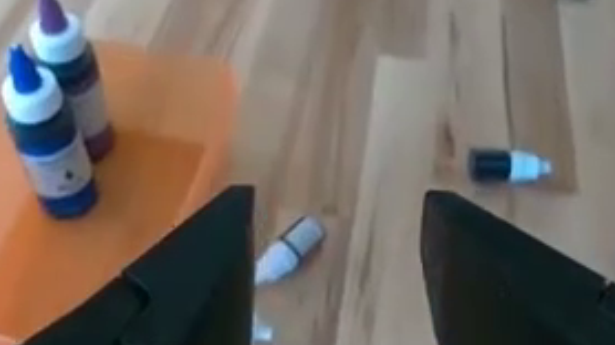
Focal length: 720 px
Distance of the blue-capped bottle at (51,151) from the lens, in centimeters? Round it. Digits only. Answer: 38
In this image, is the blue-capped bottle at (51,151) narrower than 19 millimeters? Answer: No
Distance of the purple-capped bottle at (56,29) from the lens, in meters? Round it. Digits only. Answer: 0.39
